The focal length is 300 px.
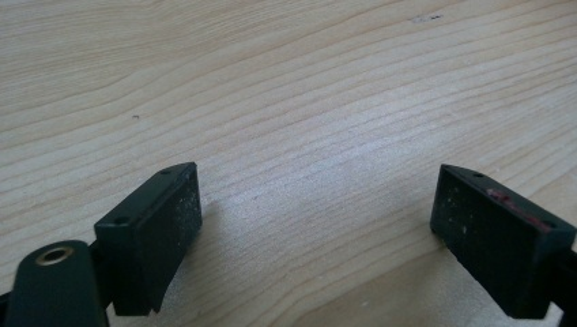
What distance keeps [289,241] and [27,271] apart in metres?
0.067

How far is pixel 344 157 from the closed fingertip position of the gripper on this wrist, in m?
0.016

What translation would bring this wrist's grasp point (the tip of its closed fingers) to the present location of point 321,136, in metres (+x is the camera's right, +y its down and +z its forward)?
(0.004, -0.018, 0.006)

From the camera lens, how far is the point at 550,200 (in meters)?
0.108

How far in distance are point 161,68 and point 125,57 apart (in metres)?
0.019

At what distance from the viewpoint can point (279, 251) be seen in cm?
9.9

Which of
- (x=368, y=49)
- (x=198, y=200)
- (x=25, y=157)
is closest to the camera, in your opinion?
(x=198, y=200)

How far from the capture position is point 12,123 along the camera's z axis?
0.121 meters

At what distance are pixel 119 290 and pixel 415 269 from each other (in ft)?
0.280

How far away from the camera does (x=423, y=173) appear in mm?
113

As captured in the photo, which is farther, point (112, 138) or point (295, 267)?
point (112, 138)

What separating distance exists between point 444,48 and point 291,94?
0.080 m

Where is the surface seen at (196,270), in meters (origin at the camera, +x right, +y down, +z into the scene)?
(-0.030, 0.035, 0.096)

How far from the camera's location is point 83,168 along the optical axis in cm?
11.2

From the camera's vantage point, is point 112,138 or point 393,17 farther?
point 393,17

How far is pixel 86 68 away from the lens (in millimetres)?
135

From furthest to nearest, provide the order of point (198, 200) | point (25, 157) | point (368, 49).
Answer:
point (368, 49) > point (25, 157) > point (198, 200)

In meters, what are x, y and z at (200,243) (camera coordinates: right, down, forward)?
(-0.030, 0.027, 0.100)

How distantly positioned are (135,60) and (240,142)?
0.226 ft

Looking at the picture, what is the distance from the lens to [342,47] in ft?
0.469

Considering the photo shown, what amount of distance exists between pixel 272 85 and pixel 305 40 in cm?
3.3

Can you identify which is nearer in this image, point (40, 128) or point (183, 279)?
point (183, 279)

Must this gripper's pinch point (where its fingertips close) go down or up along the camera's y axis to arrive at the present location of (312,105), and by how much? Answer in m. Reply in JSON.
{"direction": "up", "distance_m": 0.032}

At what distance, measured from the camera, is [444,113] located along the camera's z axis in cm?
12.6

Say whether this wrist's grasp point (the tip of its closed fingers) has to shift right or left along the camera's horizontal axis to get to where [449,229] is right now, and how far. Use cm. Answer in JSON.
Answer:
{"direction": "right", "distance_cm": 3.6}

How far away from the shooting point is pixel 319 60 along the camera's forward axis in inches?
5.47

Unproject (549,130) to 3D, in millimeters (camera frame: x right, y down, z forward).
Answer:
(108, -14, 122)
